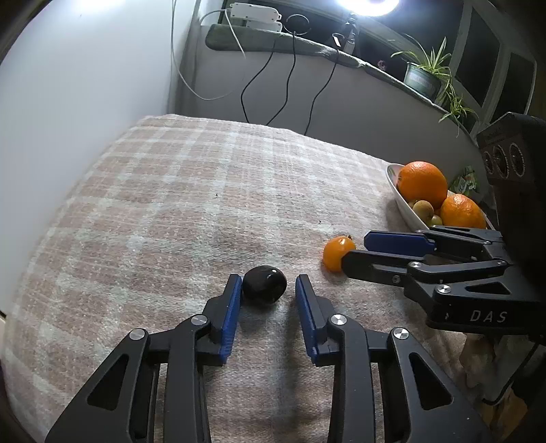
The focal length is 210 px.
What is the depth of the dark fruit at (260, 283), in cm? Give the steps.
Physical size ≈ 2.5 cm
Endpoints: (242, 280), (285, 289)
Apparent size = √((285 − 242)² + (289 − 280)²) = 44 px
Depth = focal length × physical size / apparent size = 210 × 2.5 / 44 = 11.9 cm
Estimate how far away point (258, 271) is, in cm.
11.9
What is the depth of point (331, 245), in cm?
14.5
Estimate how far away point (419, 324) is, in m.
0.123
